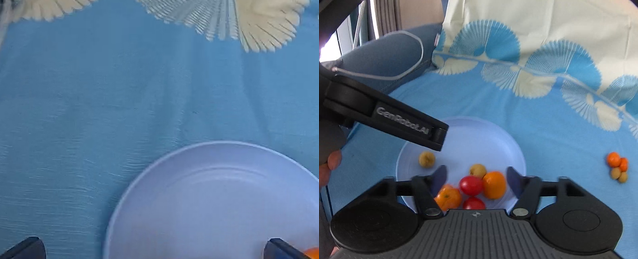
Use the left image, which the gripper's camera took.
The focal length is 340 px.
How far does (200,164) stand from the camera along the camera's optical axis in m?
0.26

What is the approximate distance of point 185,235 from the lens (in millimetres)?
233

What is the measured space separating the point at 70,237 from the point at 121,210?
0.04m

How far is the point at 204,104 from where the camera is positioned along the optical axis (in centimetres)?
31.2

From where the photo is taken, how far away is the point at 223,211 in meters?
0.25

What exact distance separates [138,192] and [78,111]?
0.10m

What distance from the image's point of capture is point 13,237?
0.22 metres

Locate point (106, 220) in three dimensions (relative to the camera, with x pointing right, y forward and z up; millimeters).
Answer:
(-38, 234, -65)

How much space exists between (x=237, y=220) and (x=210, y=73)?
0.16 metres

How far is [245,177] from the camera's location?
0.26 m

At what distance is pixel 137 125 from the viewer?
0.953 feet

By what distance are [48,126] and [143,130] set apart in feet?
0.27

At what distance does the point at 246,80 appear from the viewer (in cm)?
34.2

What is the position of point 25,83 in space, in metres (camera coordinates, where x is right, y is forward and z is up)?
(-0.131, 0.310, 0.047)

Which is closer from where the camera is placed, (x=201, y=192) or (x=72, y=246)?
(x=72, y=246)

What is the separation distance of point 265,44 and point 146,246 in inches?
11.27

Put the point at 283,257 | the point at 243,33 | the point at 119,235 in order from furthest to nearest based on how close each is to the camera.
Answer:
1. the point at 243,33
2. the point at 119,235
3. the point at 283,257

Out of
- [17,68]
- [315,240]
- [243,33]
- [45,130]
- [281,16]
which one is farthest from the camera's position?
[281,16]

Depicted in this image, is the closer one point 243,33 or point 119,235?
point 119,235

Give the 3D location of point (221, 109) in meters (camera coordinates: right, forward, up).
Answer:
(0.058, 0.313, 0.019)

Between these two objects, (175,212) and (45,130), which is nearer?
(175,212)

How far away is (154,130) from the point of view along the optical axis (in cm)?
28.8

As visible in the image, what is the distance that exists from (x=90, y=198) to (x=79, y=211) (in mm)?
13
